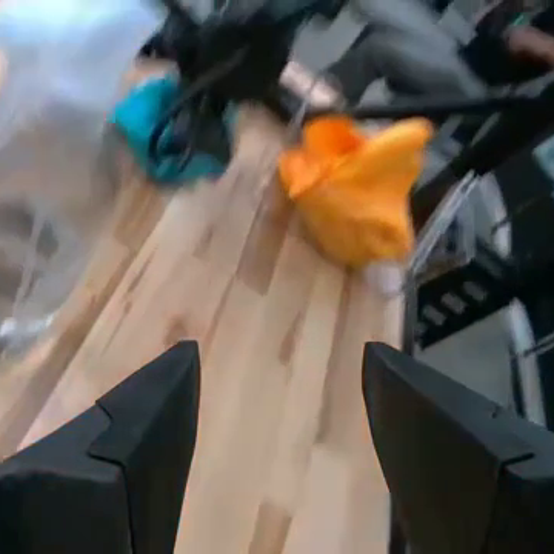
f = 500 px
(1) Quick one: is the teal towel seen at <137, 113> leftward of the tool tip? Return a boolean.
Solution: True
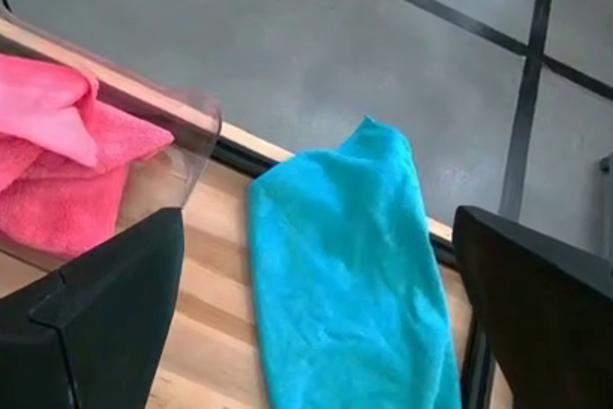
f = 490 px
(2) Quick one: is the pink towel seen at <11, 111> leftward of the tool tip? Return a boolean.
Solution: True
